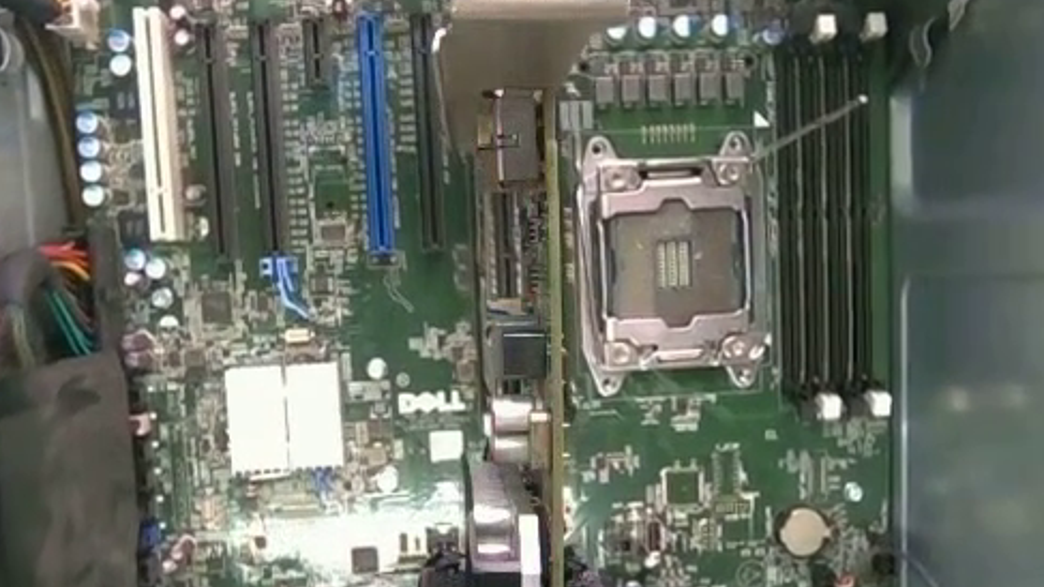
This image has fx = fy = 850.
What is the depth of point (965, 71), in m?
0.30
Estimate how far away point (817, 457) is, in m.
0.35
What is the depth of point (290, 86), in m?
0.33
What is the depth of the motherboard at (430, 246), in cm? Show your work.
Actual span ≈ 30.5 cm
Edge pixels: (116, 266), (882, 219)
Span in pixels = √((882 − 116)² + (266 − 219)²) = 767 px
Distance from the camera = focal length × actual span / span in pixels = 850 × 30.5 / 767 = 33.8 cm
